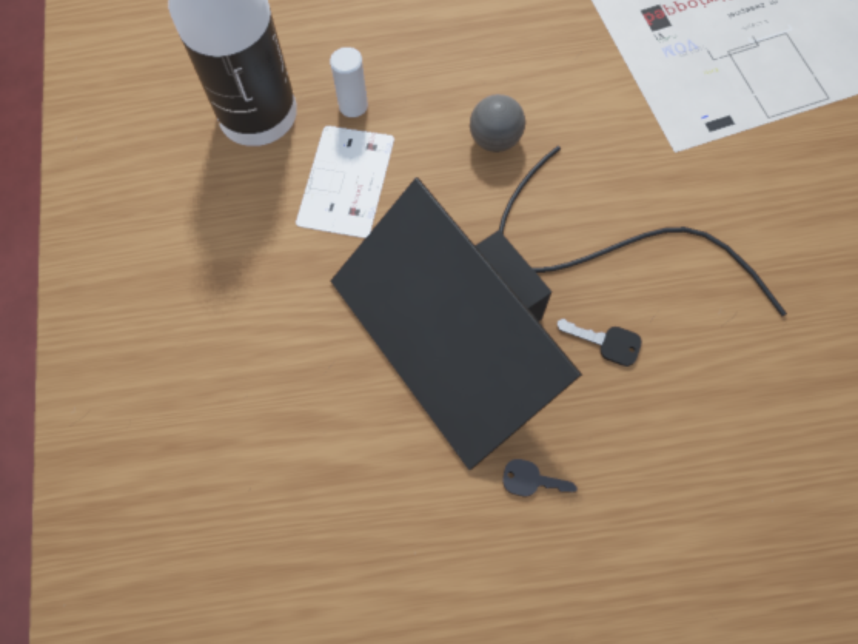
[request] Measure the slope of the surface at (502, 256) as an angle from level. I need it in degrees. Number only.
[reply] 0
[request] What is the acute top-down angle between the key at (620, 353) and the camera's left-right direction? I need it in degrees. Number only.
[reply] 22
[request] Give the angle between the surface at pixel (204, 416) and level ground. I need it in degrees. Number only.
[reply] 0
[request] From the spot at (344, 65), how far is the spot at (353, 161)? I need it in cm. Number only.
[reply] 6.8
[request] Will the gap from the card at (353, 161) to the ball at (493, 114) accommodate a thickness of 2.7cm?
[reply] yes
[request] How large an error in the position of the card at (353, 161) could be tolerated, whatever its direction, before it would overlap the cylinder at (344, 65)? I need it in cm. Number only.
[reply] 1.1
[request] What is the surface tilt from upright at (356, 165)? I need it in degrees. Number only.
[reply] 90
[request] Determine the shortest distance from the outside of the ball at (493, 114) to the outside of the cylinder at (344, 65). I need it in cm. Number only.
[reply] 8.0
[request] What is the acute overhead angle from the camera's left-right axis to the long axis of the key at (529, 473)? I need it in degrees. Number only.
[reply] 12
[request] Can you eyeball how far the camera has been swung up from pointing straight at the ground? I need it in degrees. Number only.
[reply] 21
